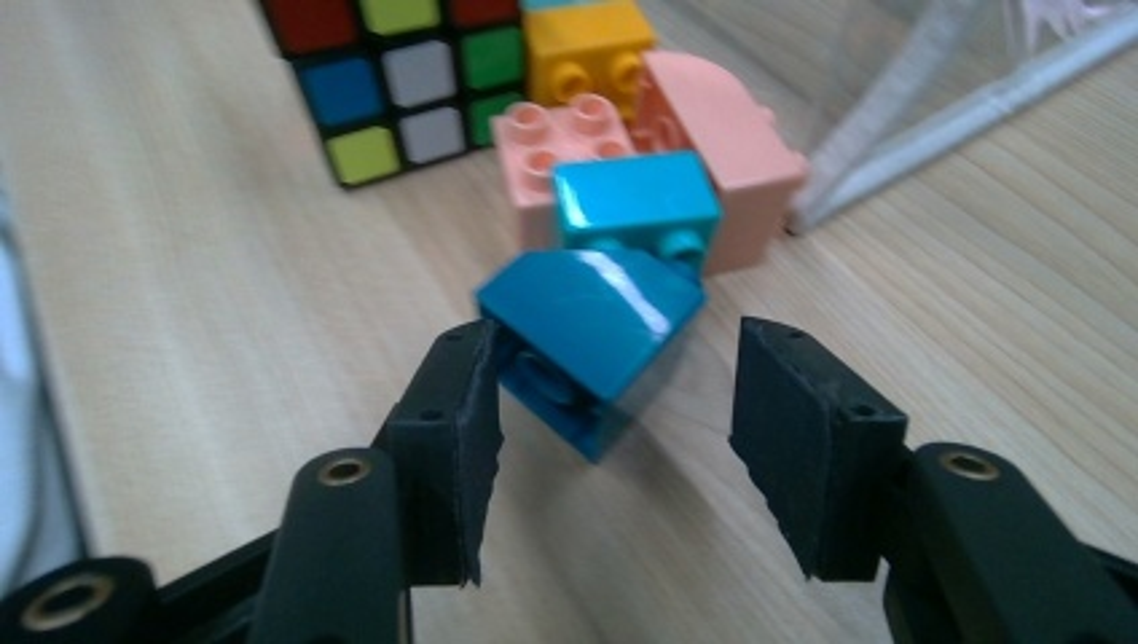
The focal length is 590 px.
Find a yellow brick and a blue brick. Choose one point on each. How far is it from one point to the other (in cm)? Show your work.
Yellow brick: at (591, 46), depth ≈ 14.4 cm
Blue brick: at (591, 328), depth ≈ 9.2 cm
Offset in the image plane ≈ 6.9 cm
Depth offset = 14.4 - 9.2 = 5.2 cm
Total distance = √(offset in the image plane² + depth offset²) = √(6.9² + 5.2²) = 8.6 cm
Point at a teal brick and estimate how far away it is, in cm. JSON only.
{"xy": [640, 194], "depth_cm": 11.9}
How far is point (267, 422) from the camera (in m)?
0.125
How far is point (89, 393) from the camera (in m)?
0.127
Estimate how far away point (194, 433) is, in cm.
12.3
